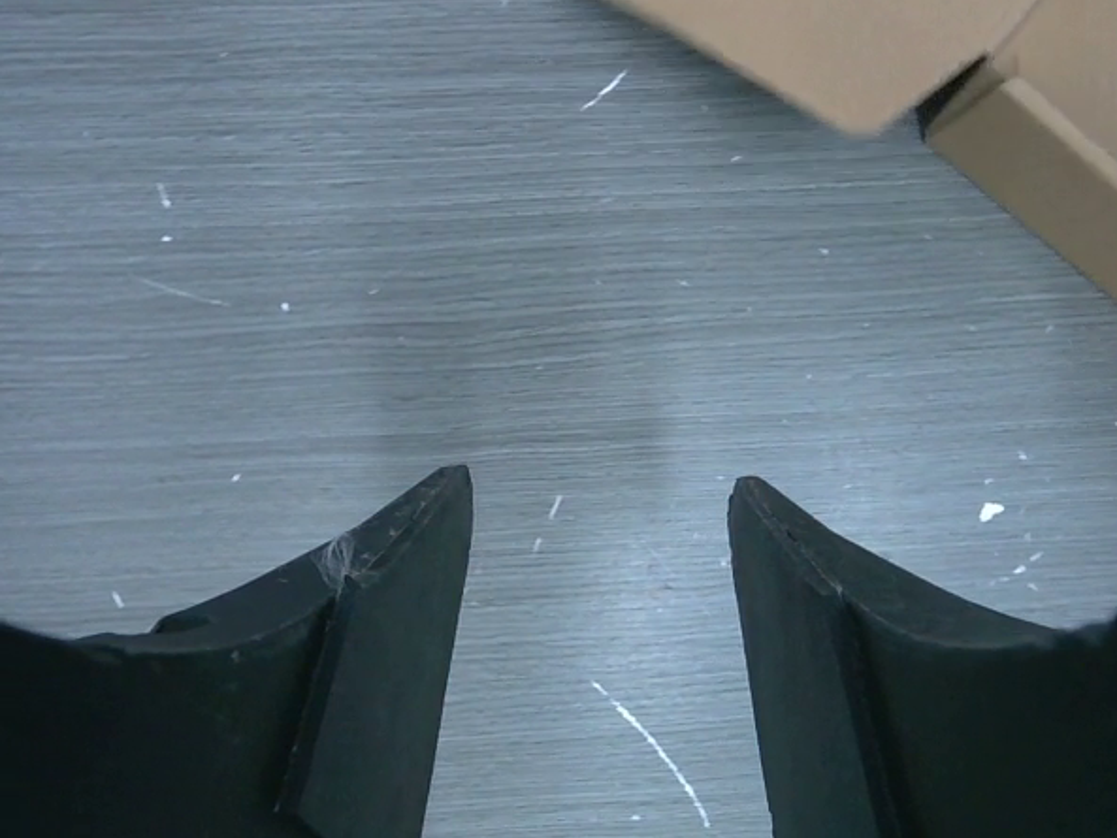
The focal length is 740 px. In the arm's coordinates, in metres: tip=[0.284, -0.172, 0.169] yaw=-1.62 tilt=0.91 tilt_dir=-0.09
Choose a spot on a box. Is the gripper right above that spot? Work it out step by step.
Box: at (1052, 53)
Spot straight below the gripper: (575, 446)
Offset right in the image ≈ 0.200 m
Offset up in the image ≈ 0.168 m
Image right, in the arm's axes = (cos(yaw), sin(yaw)) = (cos(-1.62), sin(-1.62)) = (-0.049, -0.999)
Image up, in the arm's axes = (-sin(yaw), cos(yaw)) = (0.999, -0.049)
Move = offset right · image right + offset up · image up = 0.200 · (-0.049, -0.999) + 0.168 · (0.999, -0.049) = (0.158, -0.208) m
Goal = tip + move = (0.284, -0.172) + (0.158, -0.208) = (0.442, -0.380) m
Length of the move = √(0.158² + (-0.208)²) = 0.261 m
Lined up (within 0.02 m)? 0.261 ≥ 0.02, so no
